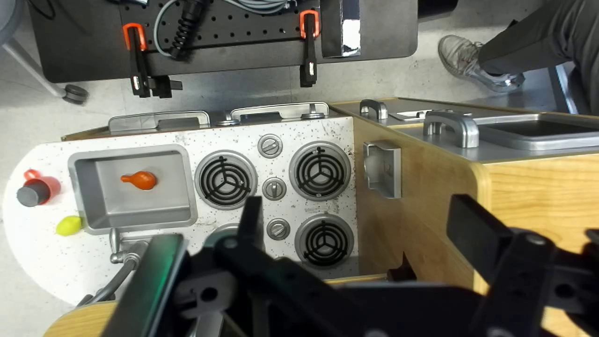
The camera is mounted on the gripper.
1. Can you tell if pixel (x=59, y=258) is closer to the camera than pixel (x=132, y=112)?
yes
